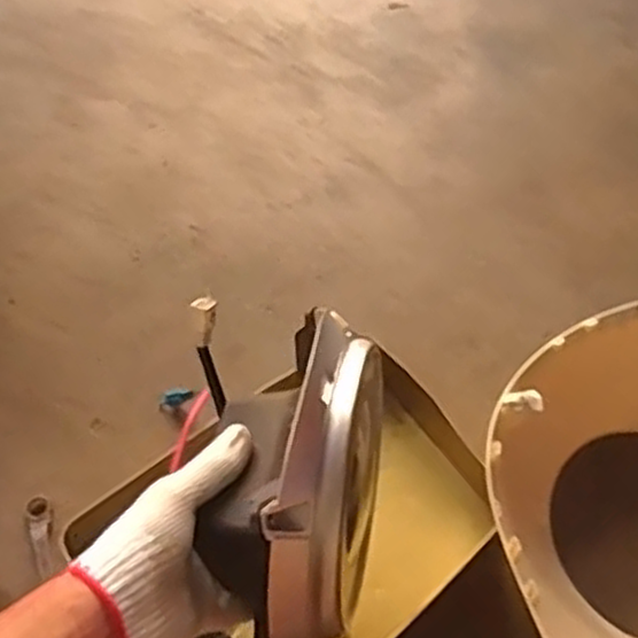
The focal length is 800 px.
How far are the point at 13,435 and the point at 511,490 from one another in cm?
45.1

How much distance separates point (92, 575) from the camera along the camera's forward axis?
0.462m

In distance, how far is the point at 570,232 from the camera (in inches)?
35.23

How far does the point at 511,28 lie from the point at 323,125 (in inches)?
13.61

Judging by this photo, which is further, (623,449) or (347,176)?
(347,176)

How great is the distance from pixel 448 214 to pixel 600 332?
262 millimetres

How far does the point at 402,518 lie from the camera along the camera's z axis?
732 mm

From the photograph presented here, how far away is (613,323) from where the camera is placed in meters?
0.687

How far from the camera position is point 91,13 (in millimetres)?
1100

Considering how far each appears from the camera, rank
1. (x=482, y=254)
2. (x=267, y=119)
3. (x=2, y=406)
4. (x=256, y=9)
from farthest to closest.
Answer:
(x=256, y=9) → (x=267, y=119) → (x=482, y=254) → (x=2, y=406)

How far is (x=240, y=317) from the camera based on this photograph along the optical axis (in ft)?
2.690

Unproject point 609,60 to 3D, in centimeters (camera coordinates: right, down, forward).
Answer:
(40.4, -35.9, 106.2)

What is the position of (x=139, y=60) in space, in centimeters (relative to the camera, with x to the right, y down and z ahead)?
(-23.6, -34.1, 103.8)

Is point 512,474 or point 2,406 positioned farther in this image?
point 2,406

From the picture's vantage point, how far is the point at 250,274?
0.846 meters

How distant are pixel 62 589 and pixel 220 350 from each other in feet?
1.239

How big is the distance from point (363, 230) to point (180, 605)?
0.486 metres

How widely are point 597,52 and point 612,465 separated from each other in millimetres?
624

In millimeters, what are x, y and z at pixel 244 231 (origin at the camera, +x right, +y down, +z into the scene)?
(-81, -98, 886)

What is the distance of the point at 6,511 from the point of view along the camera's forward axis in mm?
725

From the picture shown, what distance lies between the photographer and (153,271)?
852 millimetres

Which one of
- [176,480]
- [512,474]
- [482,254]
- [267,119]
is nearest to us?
[176,480]

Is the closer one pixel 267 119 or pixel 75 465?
pixel 75 465
